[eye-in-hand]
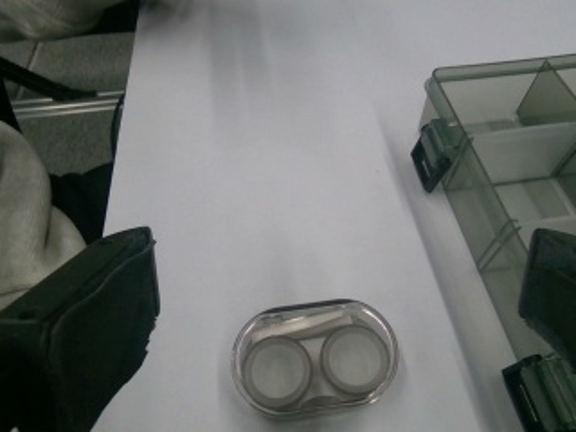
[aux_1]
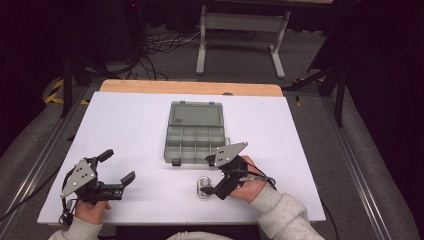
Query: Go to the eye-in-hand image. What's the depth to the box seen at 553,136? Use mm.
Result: It's about 179 millimeters away.
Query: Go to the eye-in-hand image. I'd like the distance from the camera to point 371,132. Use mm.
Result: Roughly 235 millimeters from the viewpoint.
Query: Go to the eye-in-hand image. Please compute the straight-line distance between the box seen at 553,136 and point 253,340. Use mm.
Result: Estimated: 166 millimeters.
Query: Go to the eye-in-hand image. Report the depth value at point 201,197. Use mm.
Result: Looks like 215 millimeters.
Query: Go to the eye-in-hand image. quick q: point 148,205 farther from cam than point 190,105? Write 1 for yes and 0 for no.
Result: 0
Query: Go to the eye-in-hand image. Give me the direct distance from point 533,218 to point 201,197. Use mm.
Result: My estimate is 175 millimeters.
